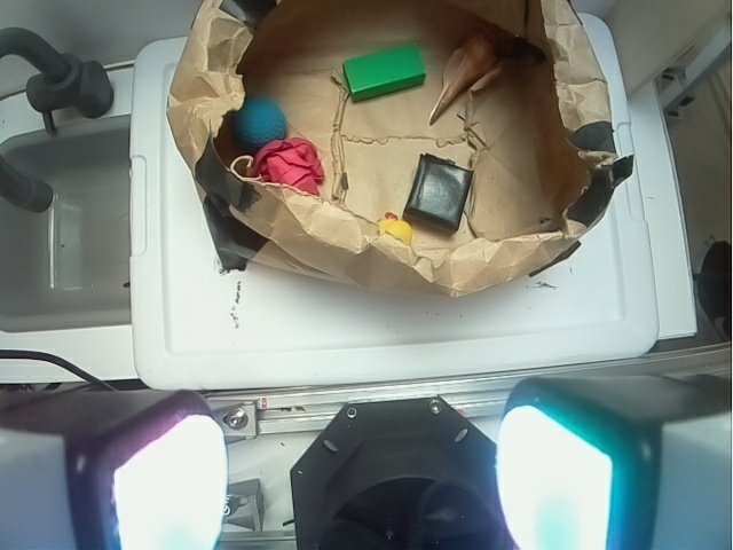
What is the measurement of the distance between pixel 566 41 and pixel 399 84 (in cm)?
13.4

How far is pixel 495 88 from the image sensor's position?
0.303 meters

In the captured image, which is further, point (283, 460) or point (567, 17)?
point (283, 460)

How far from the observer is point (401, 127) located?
30.6 cm

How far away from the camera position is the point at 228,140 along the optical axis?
265 millimetres

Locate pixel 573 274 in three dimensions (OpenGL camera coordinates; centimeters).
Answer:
(17.5, 0.5, -28.9)

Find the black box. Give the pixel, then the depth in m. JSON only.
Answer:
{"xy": [441, 193], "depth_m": 0.275}

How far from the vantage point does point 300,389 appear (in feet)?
0.960

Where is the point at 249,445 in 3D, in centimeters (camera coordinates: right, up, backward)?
(-7.8, -12.8, -29.1)

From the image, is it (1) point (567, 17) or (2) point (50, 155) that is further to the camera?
(2) point (50, 155)

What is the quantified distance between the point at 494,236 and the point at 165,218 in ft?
0.876

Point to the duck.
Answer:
(394, 230)

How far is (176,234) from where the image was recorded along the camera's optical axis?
307mm

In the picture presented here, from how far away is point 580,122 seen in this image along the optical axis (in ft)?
0.641

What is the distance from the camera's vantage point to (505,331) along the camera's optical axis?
28.7cm

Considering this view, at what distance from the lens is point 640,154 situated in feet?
0.960

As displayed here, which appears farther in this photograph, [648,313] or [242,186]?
[648,313]

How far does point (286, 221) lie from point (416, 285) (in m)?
0.077

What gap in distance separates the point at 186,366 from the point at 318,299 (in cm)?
11.9
